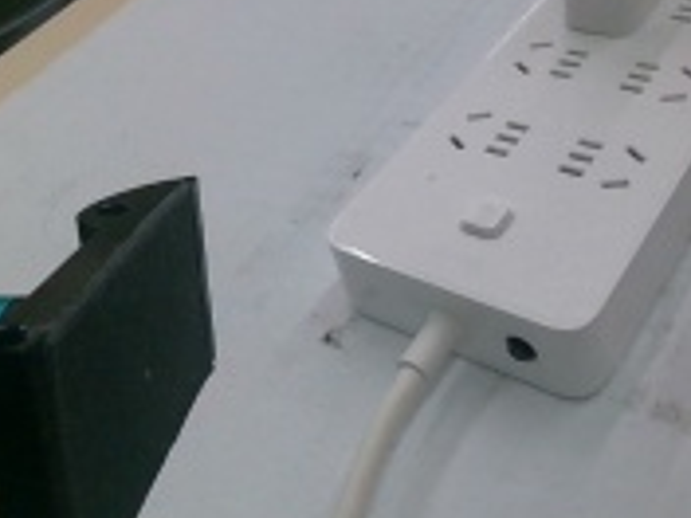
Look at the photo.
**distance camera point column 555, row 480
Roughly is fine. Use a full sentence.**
Seen from the camera, point column 555, row 480 lies at a depth of 21 cm.

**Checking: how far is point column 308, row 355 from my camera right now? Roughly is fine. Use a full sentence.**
Point column 308, row 355 has a depth from the camera of 26 cm.

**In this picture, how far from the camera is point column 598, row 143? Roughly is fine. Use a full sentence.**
The camera is separated from point column 598, row 143 by 25 cm.

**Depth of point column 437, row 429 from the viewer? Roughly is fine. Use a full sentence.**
The estimated depth of point column 437, row 429 from the camera is 23 cm.

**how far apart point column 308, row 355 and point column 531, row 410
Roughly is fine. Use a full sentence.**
Going straight from point column 308, row 355 to point column 531, row 410 covers 7 cm.

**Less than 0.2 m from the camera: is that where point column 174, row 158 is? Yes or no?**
no

